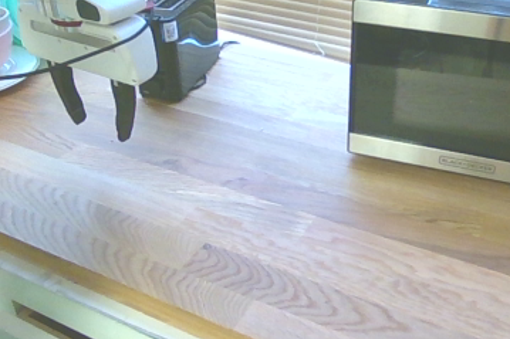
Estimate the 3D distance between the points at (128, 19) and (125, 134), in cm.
16.4
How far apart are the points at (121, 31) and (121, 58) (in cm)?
3.8
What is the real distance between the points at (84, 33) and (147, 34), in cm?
7.8
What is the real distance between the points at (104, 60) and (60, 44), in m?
0.07
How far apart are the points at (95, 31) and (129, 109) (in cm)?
11.3
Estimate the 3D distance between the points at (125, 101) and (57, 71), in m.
0.11
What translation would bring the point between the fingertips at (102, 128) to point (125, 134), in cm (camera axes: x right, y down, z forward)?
4.1, 0.7, -2.8
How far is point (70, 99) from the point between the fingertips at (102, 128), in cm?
5.6
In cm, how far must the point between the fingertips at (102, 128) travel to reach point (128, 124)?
5.6
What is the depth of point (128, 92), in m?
0.70
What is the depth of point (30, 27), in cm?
70.0
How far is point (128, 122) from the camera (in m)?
0.72
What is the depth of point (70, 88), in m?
0.74
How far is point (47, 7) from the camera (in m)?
0.63
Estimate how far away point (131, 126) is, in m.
0.73
